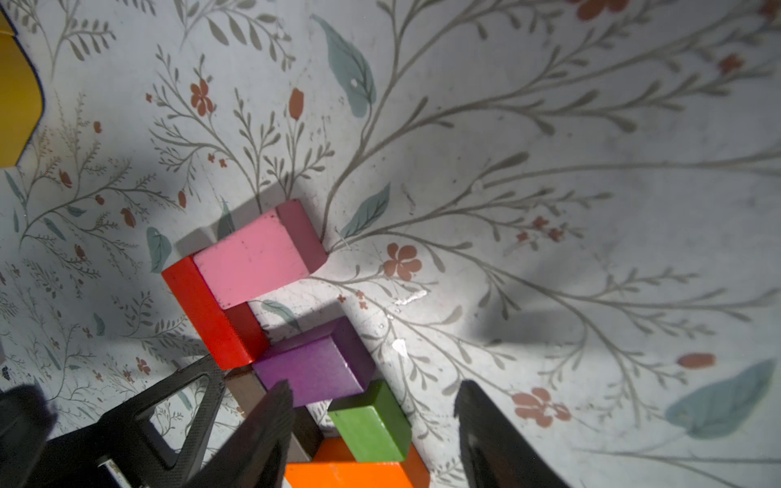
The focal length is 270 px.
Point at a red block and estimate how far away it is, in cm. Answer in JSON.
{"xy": [229, 329], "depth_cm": 14.1}
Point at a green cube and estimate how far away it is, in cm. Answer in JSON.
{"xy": [367, 415], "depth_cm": 12.5}
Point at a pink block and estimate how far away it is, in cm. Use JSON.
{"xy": [272, 253], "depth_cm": 11.2}
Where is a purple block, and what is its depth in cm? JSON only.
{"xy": [323, 360], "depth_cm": 12.5}
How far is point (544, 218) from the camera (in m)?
0.088
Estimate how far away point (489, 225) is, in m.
0.094
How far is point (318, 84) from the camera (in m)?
0.099
